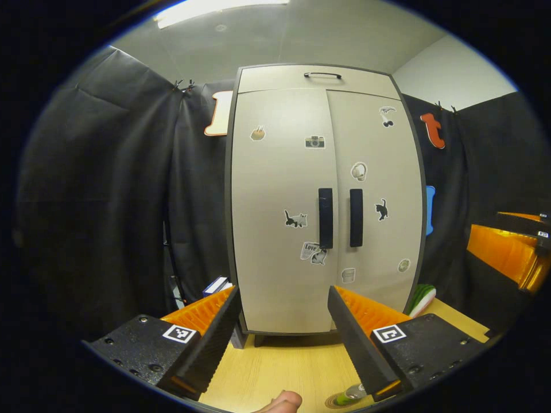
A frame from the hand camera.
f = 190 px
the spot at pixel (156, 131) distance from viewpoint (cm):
62.7
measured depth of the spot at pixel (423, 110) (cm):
64.0
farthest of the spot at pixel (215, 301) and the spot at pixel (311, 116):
spot at pixel (311, 116)
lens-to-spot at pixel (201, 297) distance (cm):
77.9
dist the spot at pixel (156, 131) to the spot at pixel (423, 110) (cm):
138.4
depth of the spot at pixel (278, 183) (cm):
38.8
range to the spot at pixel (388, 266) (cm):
35.6
